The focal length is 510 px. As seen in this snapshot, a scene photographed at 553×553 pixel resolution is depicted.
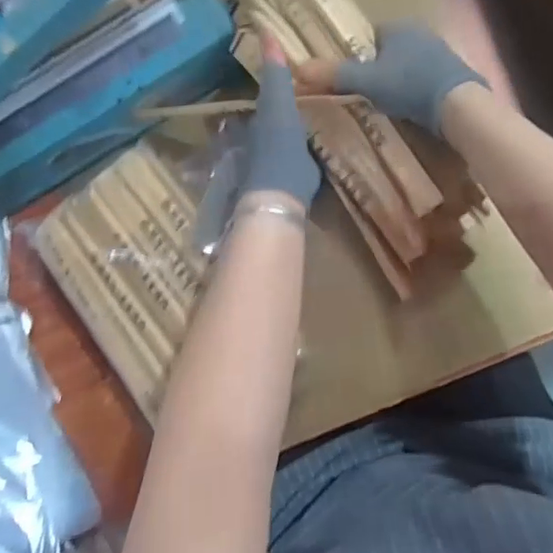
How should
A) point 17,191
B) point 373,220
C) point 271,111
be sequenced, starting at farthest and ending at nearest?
point 17,191 > point 373,220 > point 271,111

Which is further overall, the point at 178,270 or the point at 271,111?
the point at 178,270

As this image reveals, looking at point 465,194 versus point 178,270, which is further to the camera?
point 178,270

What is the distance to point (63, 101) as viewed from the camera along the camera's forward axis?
1.504 feet

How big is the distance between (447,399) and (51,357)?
385 millimetres

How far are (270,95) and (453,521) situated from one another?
311mm

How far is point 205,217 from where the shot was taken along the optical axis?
446 mm

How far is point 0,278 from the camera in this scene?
51.2 centimetres

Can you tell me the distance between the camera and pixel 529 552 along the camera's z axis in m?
0.233

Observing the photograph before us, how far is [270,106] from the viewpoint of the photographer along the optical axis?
0.389m

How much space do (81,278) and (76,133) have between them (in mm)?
137

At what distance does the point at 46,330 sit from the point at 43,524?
178 mm

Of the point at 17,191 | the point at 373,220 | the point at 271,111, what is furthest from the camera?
the point at 17,191

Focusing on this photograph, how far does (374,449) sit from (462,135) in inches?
11.87

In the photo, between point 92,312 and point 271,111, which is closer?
point 271,111

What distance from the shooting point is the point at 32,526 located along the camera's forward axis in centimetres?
49.3

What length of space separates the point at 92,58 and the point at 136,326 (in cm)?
23.2

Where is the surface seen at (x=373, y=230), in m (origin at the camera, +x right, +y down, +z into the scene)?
(0.086, -0.042, 0.444)

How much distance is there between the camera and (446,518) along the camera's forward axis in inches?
10.97

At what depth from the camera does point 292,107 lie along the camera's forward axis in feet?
1.286

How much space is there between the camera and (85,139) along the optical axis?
504 mm

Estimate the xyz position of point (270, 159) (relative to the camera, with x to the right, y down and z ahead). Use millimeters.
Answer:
(-4, -92, 394)

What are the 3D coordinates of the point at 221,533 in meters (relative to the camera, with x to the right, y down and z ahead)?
(-0.030, 0.143, 0.296)
